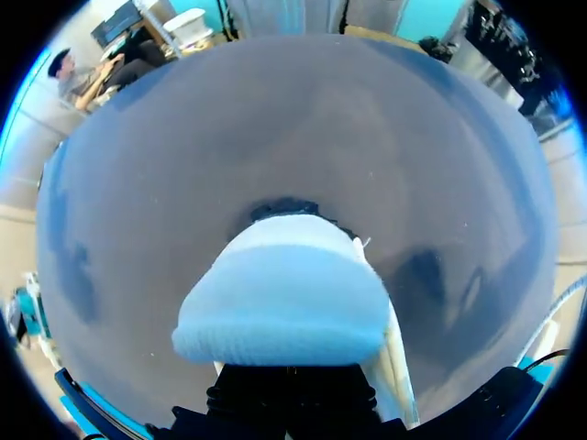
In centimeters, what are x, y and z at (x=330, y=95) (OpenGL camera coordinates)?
(3.7, 12.4, -15.6)

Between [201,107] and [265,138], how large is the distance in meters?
0.088

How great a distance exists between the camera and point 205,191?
14.9 centimetres

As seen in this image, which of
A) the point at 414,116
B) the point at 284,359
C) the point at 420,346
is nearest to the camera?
the point at 284,359

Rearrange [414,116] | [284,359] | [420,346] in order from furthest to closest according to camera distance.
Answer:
[414,116] → [420,346] → [284,359]

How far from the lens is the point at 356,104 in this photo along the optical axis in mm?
154

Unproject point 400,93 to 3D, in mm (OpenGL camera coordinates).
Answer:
(120, 145, -155)

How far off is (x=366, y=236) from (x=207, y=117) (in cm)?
18.1

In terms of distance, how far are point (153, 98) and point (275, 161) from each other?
0.685 feet

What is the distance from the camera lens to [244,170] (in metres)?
0.150

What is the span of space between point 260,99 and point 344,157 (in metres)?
0.098

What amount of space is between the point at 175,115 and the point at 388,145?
0.721 feet

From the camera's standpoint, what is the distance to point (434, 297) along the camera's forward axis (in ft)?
0.435

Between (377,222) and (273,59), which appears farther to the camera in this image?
(273,59)

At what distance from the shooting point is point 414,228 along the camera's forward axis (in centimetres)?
14.0

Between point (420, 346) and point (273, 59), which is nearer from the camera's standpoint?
point (420, 346)

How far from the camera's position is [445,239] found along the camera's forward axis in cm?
13.8

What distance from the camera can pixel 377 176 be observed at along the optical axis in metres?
0.146

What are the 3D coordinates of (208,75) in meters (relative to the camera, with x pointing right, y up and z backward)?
(-0.100, 0.178, -0.166)

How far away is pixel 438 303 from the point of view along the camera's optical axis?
0.431ft

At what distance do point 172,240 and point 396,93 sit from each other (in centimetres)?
26.9

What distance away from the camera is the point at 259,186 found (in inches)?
5.82
